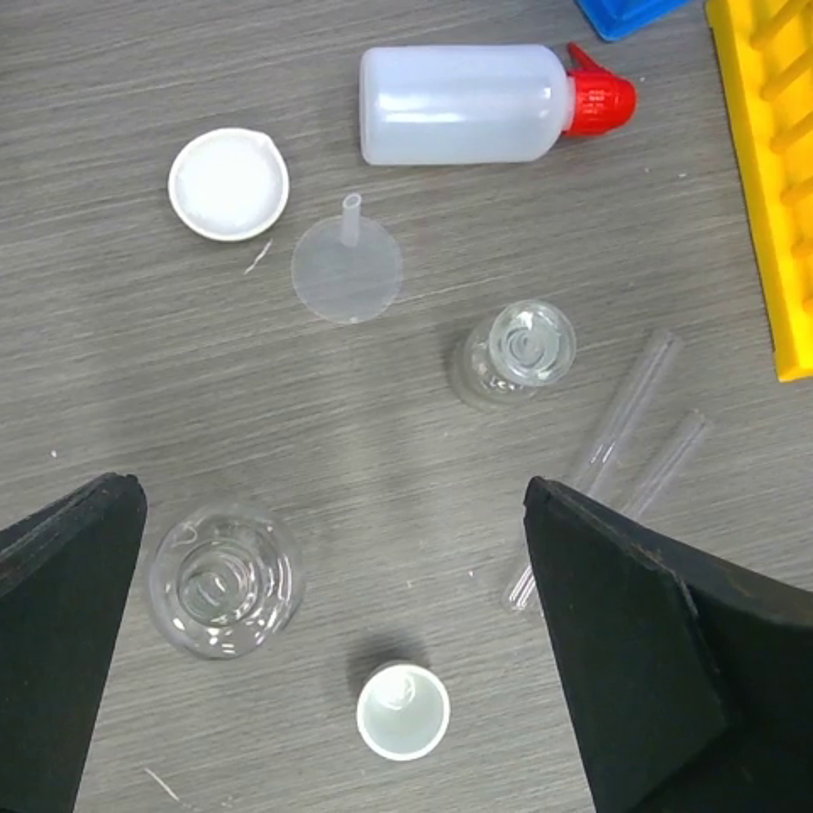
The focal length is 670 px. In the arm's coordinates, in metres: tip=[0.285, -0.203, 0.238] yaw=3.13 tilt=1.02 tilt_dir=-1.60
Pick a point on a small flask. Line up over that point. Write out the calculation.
Small flask: at (224, 580)
Where the gripper would land: (324, 499)
Offset right in the image ≈ -0.047 m
Offset up in the image ≈ -0.038 m
Image right, in the arm's axes = (cos(yaw), sin(yaw)) = (cos(3.13), sin(3.13)) = (-1.000, 0.012)
Image up, in the arm's axes = (-sin(yaw), cos(yaw)) = (-0.012, -1.000)
Move = offset right × image right + offset up × image up = -0.047 × (-1.000, 0.012) + (-0.038) × (-0.012, -1.000) = (0.047, 0.037) m
Goal = tip + move = (0.285, -0.203) + (0.047, 0.037) = (0.332, -0.166) m
Length of the move = √(0.047² + 0.037²) = 0.060 m
Lined up to begin with (within 0.02 m)? 0.060 ≥ 0.02, so no
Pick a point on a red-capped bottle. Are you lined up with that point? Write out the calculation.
Red-capped bottle: at (464, 105)
Where the gripper would land: (324, 499)
Offset right in the image ≈ 0.072 m
Offset up in the image ≈ 0.201 m
Image right, in the arm's axes = (cos(yaw), sin(yaw)) = (cos(3.13), sin(3.13)) = (-1.000, 0.012)
Image up, in the arm's axes = (-sin(yaw), cos(yaw)) = (-0.012, -1.000)
Move = offset right × image right + offset up × image up = 0.072 × (-1.000, 0.012) + 0.201 × (-0.012, -1.000) = (-0.074, -0.200) m
Goal = tip + move = (0.285, -0.203) + (-0.074, -0.200) = (0.211, -0.403) m
Length of the move = √((-0.074)² + (-0.200)²) = 0.213 m
Lined up (within 0.02 m)? 0.213 ≥ 0.02, so no
